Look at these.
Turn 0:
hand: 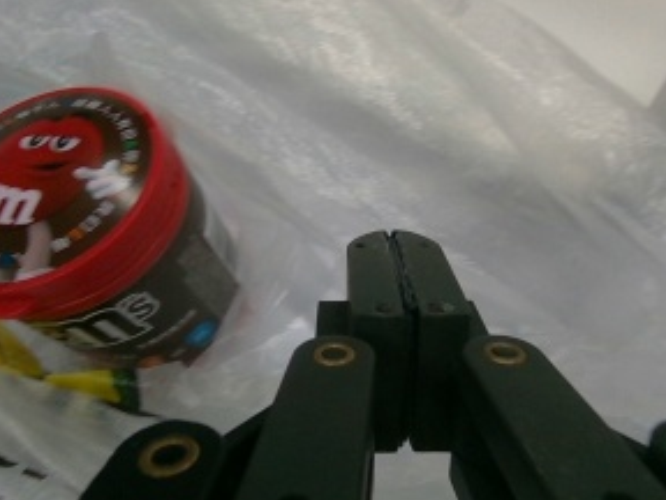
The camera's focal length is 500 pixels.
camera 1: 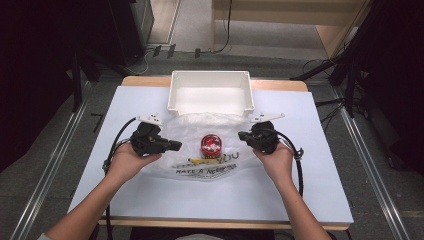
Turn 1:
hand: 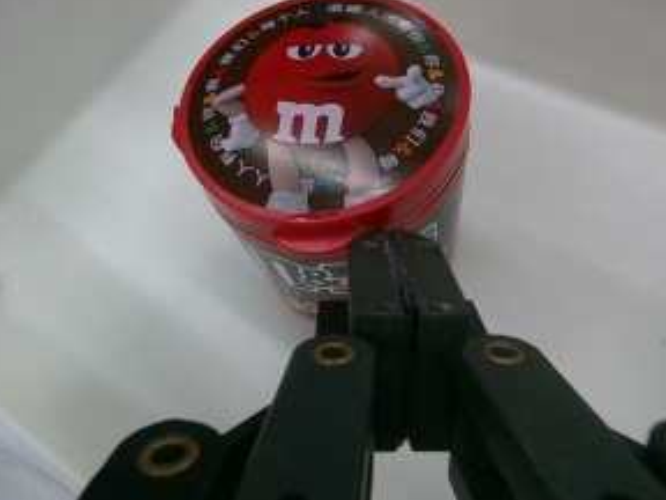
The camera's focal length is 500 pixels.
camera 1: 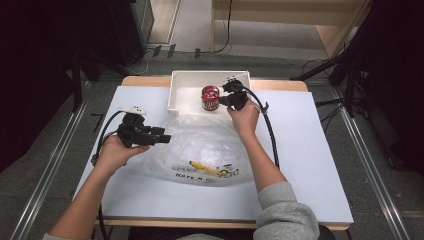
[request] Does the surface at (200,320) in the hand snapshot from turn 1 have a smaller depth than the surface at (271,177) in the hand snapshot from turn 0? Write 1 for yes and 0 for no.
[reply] 1
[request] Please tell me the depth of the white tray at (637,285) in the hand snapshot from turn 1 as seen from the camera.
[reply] 0.152 meters.
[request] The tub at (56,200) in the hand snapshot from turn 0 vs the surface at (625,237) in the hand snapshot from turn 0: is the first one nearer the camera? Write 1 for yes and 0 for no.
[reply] 1
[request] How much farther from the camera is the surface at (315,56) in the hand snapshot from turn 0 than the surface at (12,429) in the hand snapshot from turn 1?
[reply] 0.074 meters.
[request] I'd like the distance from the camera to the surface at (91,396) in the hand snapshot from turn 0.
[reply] 0.173 meters.
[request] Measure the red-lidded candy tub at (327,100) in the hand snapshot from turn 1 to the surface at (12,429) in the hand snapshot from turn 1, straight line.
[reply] 0.150 meters.
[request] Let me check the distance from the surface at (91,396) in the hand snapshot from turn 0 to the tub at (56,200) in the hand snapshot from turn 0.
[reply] 0.081 meters.
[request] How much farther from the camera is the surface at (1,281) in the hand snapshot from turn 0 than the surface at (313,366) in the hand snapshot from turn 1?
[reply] 0.049 meters.
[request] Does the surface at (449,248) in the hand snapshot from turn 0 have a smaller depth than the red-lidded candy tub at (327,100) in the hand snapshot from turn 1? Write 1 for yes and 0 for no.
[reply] 0
